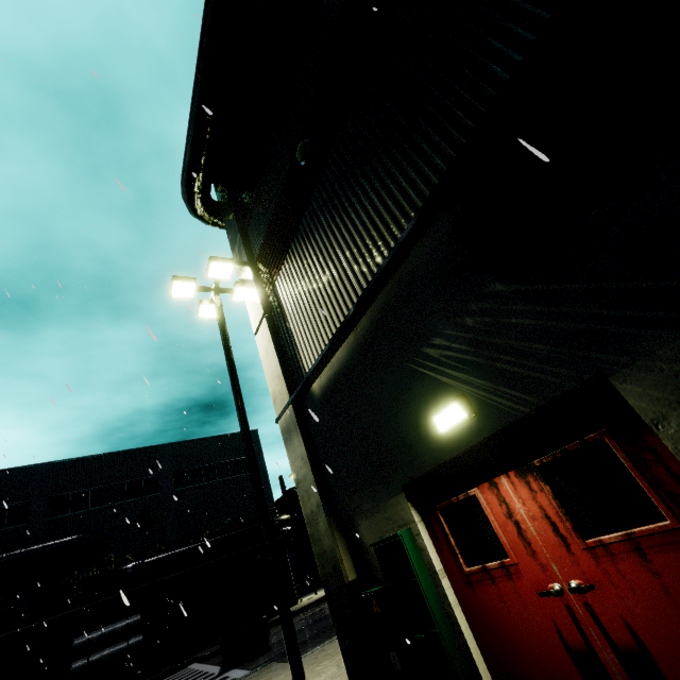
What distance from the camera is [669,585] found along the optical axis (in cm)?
257

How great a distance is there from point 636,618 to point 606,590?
0.23 metres

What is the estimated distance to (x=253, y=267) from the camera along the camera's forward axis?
31.0ft

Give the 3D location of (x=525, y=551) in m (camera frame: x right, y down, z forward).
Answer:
(1.90, 2.17, 3.48)

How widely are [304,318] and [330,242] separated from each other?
5.66 ft

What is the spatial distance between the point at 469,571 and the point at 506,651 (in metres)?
0.77

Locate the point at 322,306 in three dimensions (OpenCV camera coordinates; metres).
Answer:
(-0.34, -0.65, 6.59)

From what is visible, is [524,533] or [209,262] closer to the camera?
[524,533]

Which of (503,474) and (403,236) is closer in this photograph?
(503,474)

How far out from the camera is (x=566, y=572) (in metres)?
3.16

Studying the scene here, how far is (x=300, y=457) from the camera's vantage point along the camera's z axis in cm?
698

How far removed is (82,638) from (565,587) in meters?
19.0

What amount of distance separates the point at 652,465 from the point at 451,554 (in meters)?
2.55

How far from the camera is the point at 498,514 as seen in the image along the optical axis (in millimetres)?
3713

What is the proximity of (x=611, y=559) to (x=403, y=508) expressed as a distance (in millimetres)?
2431

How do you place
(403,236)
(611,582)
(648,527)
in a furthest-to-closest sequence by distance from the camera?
1. (403,236)
2. (611,582)
3. (648,527)

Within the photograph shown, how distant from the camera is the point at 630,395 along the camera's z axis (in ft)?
8.75

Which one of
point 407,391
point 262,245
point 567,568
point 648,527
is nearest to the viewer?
point 648,527

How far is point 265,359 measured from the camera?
8547mm

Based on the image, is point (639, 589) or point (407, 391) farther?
point (407, 391)

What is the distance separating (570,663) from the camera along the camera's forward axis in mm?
3143

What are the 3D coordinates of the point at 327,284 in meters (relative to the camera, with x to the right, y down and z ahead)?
(-0.23, -1.05, 6.42)

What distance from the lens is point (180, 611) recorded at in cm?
2364
